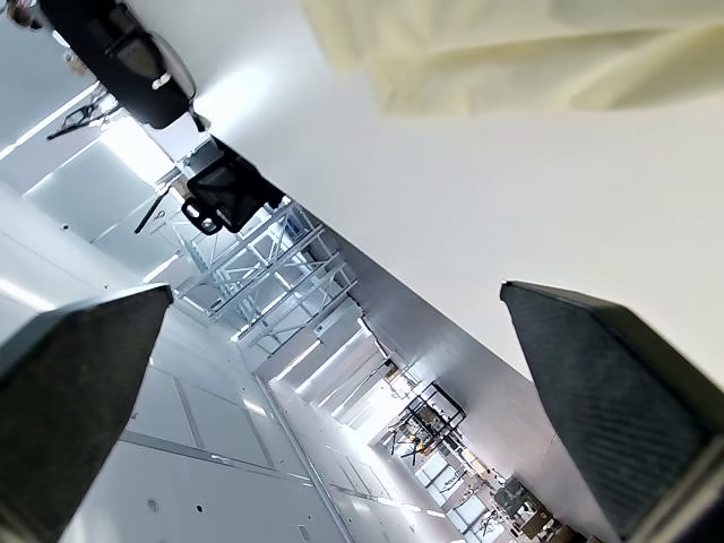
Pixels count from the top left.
Which is closer: the spot at pixel x=577, y=309, the spot at pixel x=473, y=42? Answer in a sentence. Looking at the spot at pixel x=577, y=309 and the spot at pixel x=473, y=42, the camera sits closer to the spot at pixel x=577, y=309.
Which is closer: the spot at pixel x=574, y=434, the spot at pixel x=460, y=221? Answer in a sentence. Looking at the spot at pixel x=574, y=434 and the spot at pixel x=460, y=221, the camera sits closer to the spot at pixel x=574, y=434.
Which is closer: the spot at pixel x=95, y=315, the spot at pixel x=322, y=46? Answer in a sentence. Looking at the spot at pixel x=95, y=315 and the spot at pixel x=322, y=46, the camera sits closer to the spot at pixel x=95, y=315.
Camera distance of the spot at pixel x=139, y=328? Tell me briefly. The spot at pixel x=139, y=328 is at a depth of 8.1cm.
Quick check: how far is the spot at pixel x=473, y=42 from the spot at pixel x=139, y=328? Answer in a sentence. The 3D distance between the spot at pixel x=473, y=42 and the spot at pixel x=139, y=328 comes to 16.4cm.
